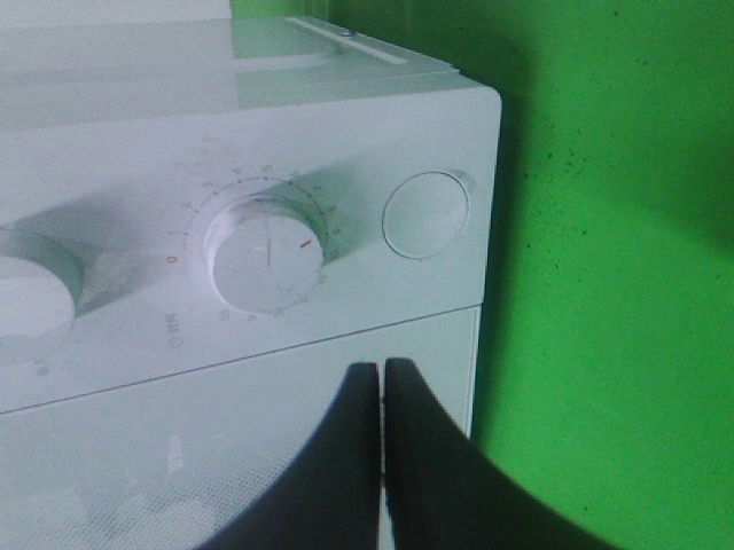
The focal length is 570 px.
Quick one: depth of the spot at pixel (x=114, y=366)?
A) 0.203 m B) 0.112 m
A
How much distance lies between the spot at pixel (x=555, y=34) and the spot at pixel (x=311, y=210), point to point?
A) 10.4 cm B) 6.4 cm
A
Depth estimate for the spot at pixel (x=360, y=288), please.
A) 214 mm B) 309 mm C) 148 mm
A
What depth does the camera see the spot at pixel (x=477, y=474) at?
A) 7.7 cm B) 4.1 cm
A
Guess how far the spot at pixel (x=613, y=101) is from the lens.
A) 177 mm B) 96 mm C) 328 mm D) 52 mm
A
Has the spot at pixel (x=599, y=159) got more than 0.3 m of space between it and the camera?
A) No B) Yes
A
